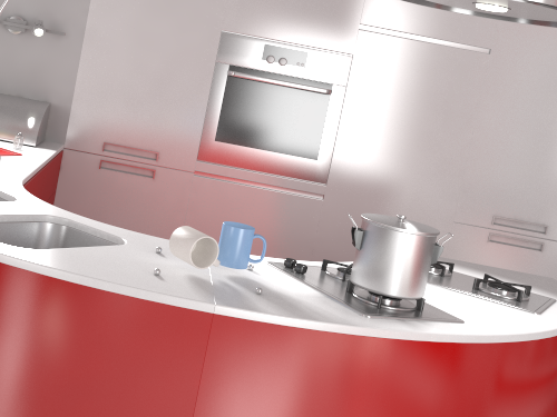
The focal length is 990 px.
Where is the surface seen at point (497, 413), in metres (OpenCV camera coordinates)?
(0.52, 0.49, 2.47)

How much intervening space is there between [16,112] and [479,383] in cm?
246

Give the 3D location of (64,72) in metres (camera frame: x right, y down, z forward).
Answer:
(-0.96, -0.61, 4.32)

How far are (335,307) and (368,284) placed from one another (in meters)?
0.12

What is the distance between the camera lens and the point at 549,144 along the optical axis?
4606 millimetres

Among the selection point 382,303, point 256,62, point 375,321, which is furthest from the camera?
point 256,62

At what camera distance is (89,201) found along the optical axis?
4426mm

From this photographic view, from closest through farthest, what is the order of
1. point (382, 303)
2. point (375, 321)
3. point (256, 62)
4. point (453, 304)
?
point (375, 321), point (382, 303), point (453, 304), point (256, 62)

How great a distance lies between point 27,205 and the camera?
275cm

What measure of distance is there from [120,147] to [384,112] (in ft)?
3.94

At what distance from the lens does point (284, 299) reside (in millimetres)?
2278

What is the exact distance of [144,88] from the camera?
4.37 meters

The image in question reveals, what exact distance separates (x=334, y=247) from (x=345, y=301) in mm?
2214

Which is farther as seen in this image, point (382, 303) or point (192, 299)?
point (382, 303)

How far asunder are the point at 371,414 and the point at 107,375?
587mm

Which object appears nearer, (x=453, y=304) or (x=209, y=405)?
(x=209, y=405)

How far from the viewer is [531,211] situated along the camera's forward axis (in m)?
4.65

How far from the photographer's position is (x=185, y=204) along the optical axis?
4476 millimetres

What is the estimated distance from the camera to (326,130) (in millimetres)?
4493

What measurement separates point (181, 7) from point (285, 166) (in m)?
0.86

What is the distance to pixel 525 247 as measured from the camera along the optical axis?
15.3ft

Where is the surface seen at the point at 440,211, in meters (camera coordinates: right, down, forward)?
(0.73, 0.01, 4.60)

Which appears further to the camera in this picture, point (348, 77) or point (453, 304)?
point (348, 77)
